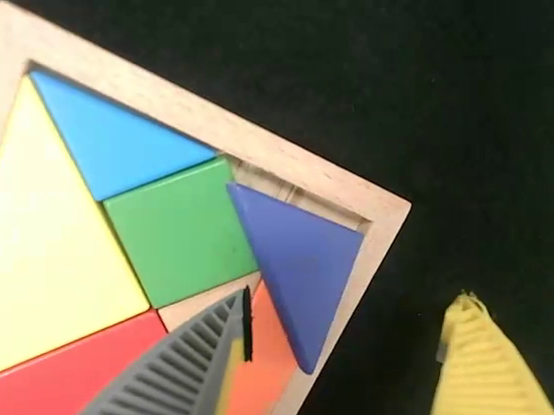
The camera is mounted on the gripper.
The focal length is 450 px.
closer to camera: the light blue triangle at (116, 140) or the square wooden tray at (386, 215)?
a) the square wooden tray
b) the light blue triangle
b)
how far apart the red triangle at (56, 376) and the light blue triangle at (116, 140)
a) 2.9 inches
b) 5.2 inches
a)
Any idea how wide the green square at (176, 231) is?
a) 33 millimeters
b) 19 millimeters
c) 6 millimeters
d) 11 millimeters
a)
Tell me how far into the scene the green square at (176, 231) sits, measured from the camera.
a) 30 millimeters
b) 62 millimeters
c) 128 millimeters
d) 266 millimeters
c)
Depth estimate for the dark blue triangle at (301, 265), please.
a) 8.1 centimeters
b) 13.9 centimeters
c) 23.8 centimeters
b)
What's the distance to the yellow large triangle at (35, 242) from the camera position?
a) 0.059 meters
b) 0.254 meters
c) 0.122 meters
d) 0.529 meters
c)
